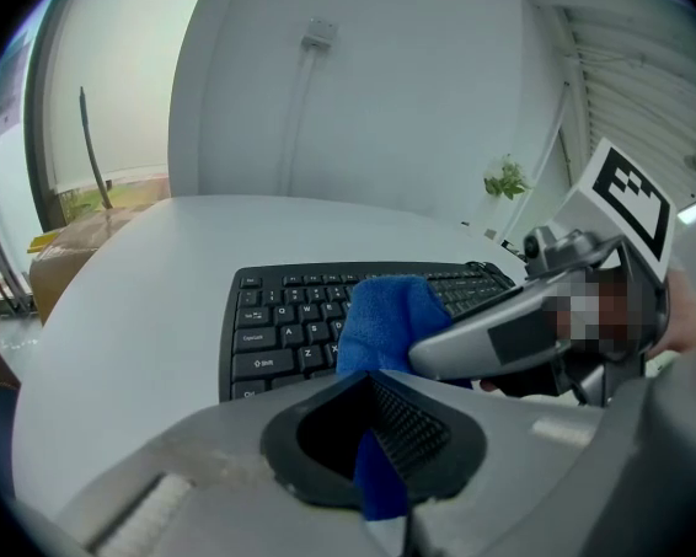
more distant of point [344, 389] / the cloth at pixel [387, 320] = cloth at pixel [387, 320]
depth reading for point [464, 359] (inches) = 3
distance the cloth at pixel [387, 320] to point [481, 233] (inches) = 27
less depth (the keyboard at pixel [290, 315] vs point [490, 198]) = keyboard at pixel [290, 315]
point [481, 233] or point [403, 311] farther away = point [481, 233]
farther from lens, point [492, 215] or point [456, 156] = point [456, 156]
